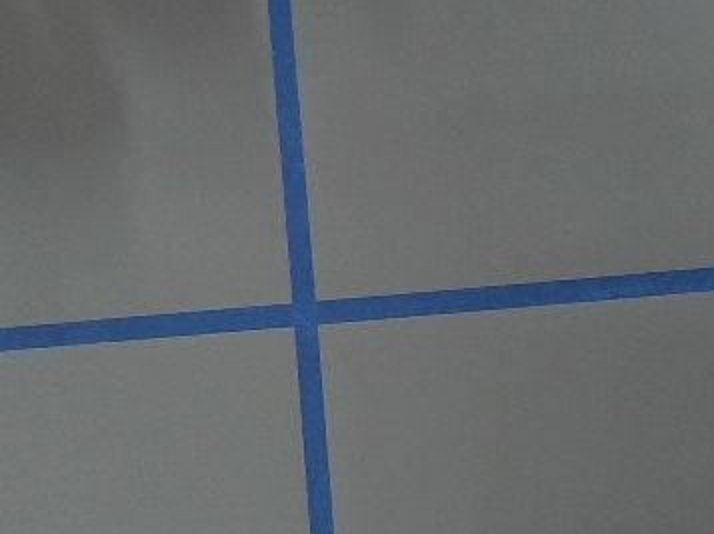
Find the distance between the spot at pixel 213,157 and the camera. 40.1 centimetres
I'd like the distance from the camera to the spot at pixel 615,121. 38.4 centimetres
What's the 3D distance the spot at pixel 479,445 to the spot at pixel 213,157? 16.4 centimetres
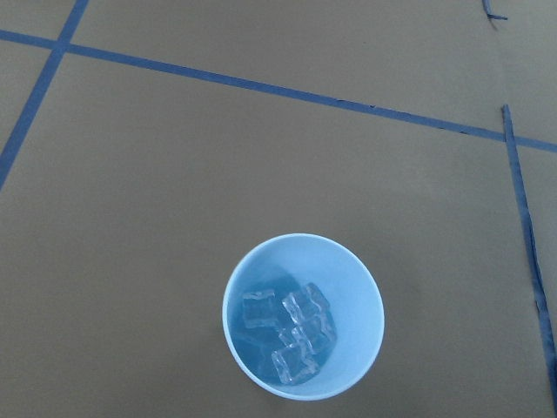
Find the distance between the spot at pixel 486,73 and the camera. 40.6 centimetres
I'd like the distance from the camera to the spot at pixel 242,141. 32.0 centimetres
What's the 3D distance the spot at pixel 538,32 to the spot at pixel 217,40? 36.1 centimetres
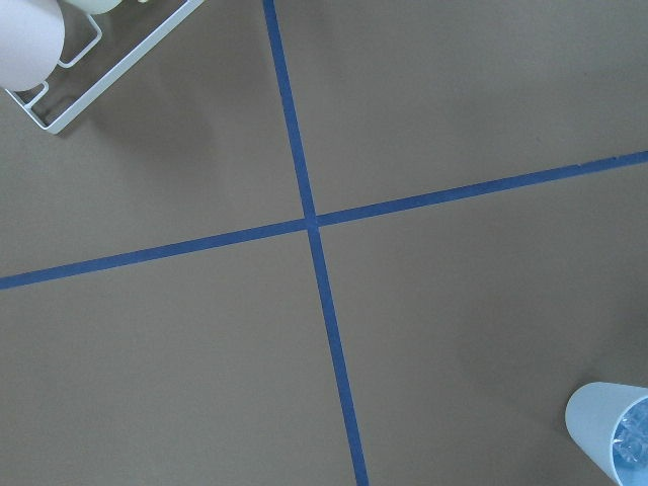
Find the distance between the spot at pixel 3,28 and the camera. 28.9 centimetres
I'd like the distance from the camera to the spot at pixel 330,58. 41.0 centimetres
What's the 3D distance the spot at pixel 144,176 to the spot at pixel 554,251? 35.5 centimetres
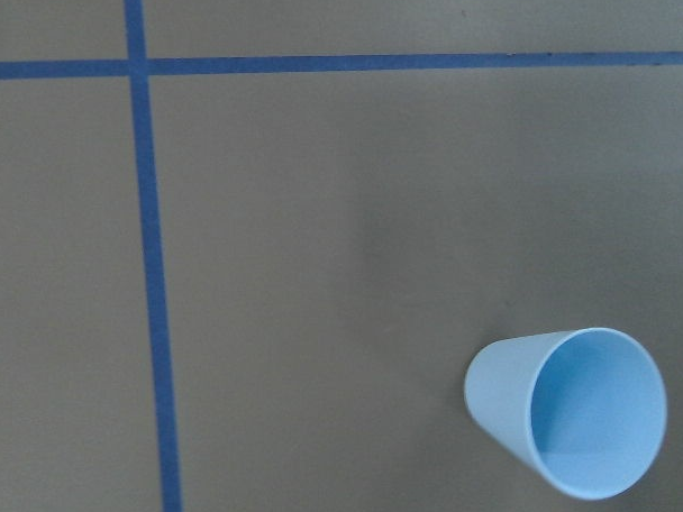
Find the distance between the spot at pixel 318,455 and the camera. 29.5 centimetres
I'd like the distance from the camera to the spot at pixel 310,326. 30.0 centimetres
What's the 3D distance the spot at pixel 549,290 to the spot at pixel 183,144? 24.3 centimetres
